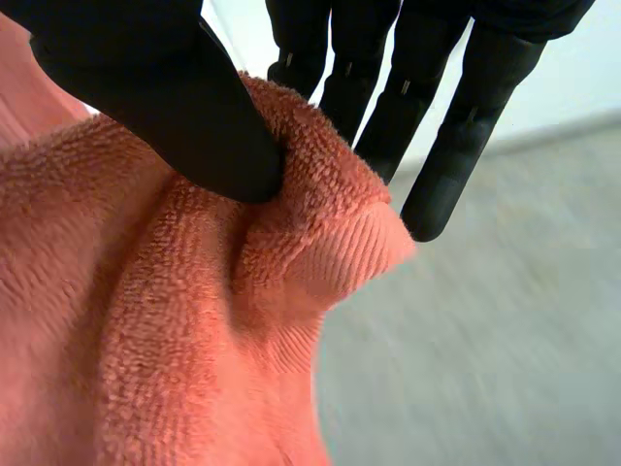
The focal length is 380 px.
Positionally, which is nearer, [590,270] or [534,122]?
[590,270]

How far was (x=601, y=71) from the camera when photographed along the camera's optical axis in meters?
0.72

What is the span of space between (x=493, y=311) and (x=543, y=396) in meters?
0.13

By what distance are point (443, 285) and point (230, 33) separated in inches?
21.86

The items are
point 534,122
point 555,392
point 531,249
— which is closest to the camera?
point 555,392

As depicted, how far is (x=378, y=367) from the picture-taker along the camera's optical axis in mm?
609

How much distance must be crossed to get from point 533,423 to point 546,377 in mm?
68

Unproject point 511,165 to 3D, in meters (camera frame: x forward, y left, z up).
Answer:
(0.741, -0.399, 0.125)

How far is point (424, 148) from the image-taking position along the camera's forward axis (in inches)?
32.93

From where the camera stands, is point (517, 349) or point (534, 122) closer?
point (517, 349)

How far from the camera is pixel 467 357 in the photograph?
57.9 cm

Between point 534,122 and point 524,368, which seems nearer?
point 524,368

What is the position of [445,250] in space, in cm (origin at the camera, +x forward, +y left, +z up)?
(68.5, -24.9, -3.8)

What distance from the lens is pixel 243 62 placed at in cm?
67.3

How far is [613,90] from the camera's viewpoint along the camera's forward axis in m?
0.74

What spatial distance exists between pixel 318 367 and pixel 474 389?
240 mm

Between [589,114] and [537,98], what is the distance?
0.357ft

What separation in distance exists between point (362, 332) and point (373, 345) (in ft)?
0.09

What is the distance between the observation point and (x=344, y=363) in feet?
2.06

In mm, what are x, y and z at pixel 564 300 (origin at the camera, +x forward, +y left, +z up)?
(581, -395, -109)

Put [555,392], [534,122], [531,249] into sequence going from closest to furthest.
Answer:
1. [555,392]
2. [531,249]
3. [534,122]

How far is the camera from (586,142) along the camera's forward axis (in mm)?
719

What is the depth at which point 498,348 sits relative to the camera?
57.3cm
